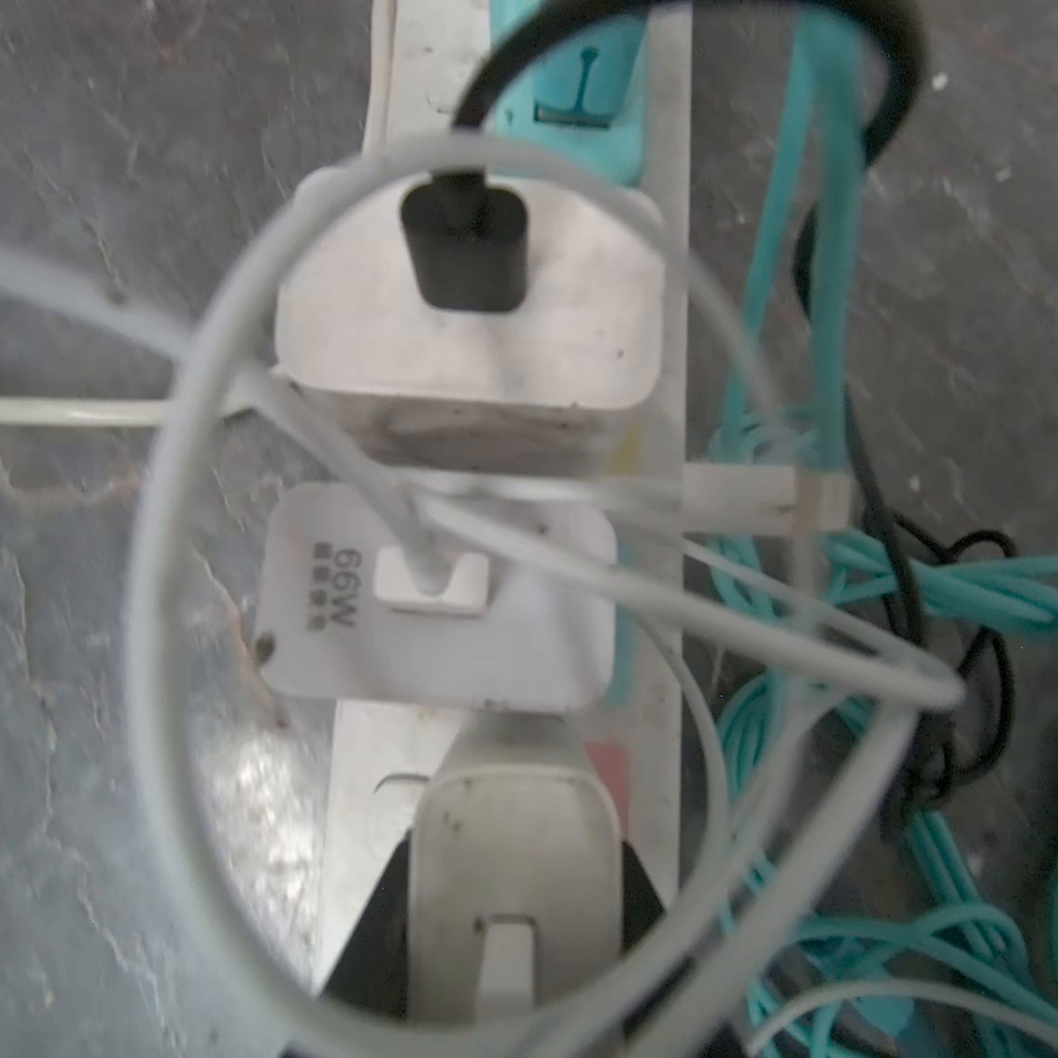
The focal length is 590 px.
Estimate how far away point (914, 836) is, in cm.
15.2
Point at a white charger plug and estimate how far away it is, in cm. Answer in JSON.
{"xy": [514, 825], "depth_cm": 7.2}
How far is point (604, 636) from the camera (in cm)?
8.3
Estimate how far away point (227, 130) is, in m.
0.187
